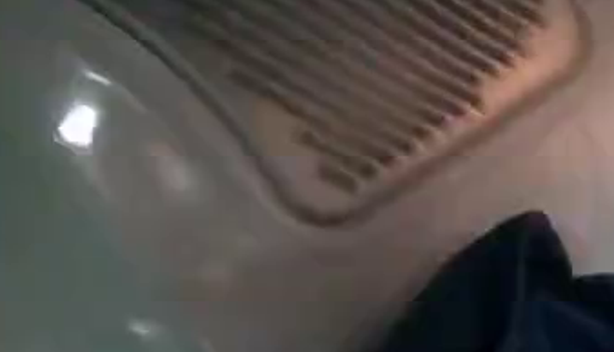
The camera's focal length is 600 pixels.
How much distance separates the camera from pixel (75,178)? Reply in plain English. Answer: That's 0.190 meters.
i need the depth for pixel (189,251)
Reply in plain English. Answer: Maybe 0.195 meters.
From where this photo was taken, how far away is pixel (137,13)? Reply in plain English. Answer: I'd estimate 0.200 meters.
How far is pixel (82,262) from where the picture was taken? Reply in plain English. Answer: Pixel (82,262) sits about 0.191 meters away.
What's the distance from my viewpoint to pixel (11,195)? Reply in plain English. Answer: About 0.189 meters from the camera.
